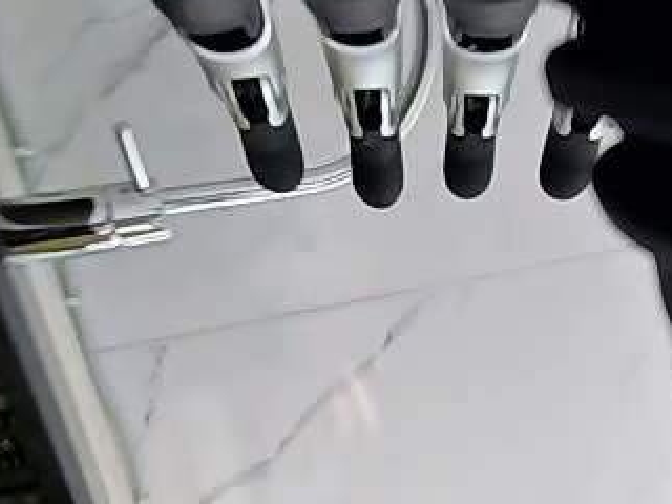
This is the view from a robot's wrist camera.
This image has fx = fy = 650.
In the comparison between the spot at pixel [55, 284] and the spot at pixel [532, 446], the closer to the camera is the spot at pixel [55, 284].
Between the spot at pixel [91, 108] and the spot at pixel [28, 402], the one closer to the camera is the spot at pixel [28, 402].
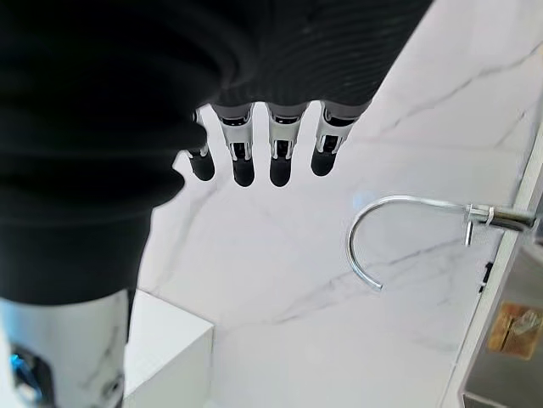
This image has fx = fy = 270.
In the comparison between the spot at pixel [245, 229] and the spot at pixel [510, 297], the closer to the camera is the spot at pixel [510, 297].
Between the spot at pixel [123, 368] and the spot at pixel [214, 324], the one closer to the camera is the spot at pixel [123, 368].
